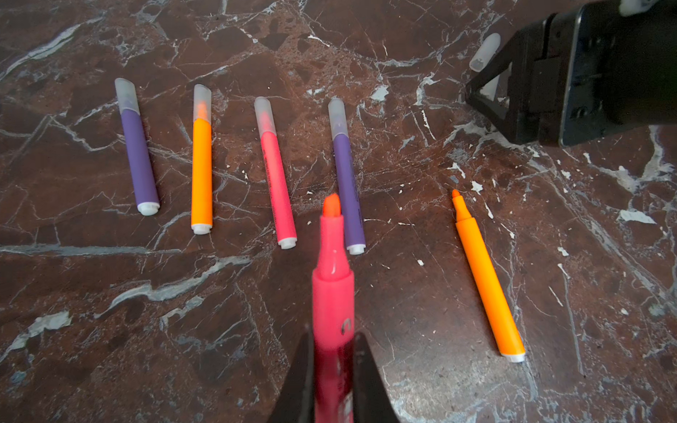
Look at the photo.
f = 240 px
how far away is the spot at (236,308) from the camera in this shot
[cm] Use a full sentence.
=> Judging by eye, the spot at (236,308) is 19.1 cm from the camera.
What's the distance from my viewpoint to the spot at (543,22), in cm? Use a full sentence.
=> In this image, the depth of the spot at (543,22) is roughly 13.5 cm.
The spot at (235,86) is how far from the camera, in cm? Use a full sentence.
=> The spot at (235,86) appears at a camera distance of 24.6 cm.
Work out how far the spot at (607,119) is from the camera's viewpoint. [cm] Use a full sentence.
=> Measured from the camera, the spot at (607,119) is 14.2 cm away.
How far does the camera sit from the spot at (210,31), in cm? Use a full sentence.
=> From the lens, the spot at (210,31) is about 26.5 cm away.
